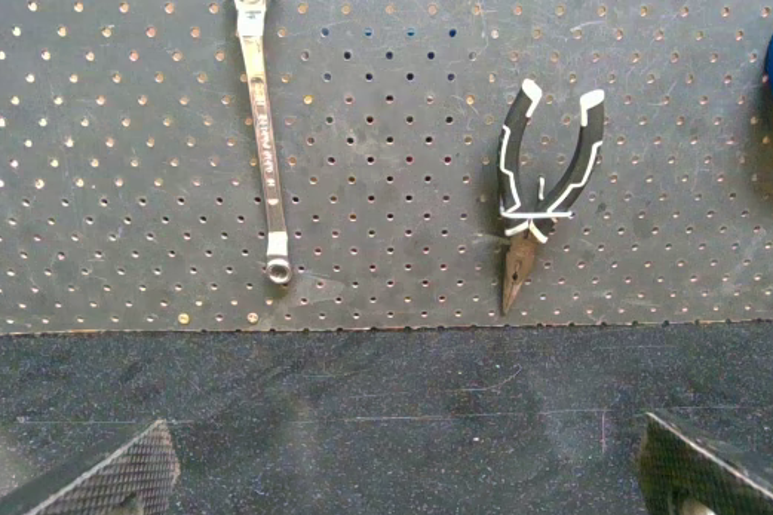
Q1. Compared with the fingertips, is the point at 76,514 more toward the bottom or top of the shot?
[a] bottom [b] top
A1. a

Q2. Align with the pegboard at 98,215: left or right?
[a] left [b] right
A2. a

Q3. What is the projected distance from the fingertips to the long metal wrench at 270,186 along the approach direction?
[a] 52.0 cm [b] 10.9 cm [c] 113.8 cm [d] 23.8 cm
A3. d

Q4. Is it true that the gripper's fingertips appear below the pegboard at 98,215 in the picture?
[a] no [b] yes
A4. b

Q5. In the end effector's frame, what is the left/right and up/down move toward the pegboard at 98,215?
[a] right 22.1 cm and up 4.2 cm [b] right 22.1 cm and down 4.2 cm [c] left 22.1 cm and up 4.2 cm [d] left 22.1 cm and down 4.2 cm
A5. d

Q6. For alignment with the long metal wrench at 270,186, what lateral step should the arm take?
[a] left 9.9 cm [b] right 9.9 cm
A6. a

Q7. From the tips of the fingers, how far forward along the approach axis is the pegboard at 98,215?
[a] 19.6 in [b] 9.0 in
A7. b

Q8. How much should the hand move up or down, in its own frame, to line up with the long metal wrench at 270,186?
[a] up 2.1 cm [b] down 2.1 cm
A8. b

